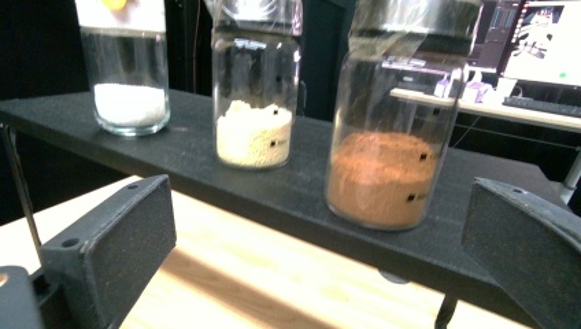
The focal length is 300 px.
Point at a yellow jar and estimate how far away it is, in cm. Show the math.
Location: (256, 103)
Endpoints: (213, 84), (298, 84)
Size in the image = 298 - 213 = 85 px
True size ~ 5.6 cm
Depth = focal length * true size / size in the image = 300 * 5.6 / 85 = 19.8 cm
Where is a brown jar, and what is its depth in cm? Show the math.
Location: (391, 158)
Endpoints: (337, 94), (453, 120)
Size in the image = sqrt((453 - 337)**2 + (120 - 94)**2) = 119 px
True size ~ 5.5 cm
Depth = focal length * true size / size in the image = 300 * 5.5 / 119 = 13.9 cm
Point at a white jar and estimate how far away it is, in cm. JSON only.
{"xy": [129, 67], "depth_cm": 22.3}
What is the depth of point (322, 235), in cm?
15.6
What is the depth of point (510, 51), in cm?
142.1
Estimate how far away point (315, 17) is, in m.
1.532
